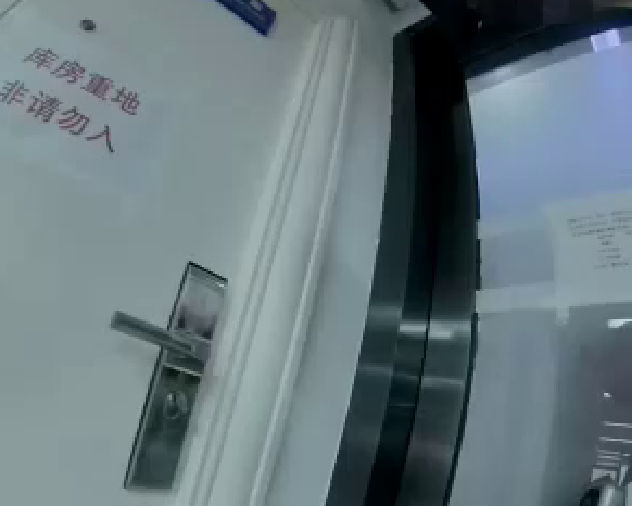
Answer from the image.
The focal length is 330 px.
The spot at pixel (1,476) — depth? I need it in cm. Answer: I'd estimate 19.7 centimetres.
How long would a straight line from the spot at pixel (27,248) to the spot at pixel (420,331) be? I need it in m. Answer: I'd say 0.704 metres.
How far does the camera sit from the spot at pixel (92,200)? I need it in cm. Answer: Roughly 38.2 centimetres.
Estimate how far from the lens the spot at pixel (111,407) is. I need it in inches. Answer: Around 12.7 inches.
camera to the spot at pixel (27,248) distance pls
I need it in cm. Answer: Roughly 30.6 centimetres.
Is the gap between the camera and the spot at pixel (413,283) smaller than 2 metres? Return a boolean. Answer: True
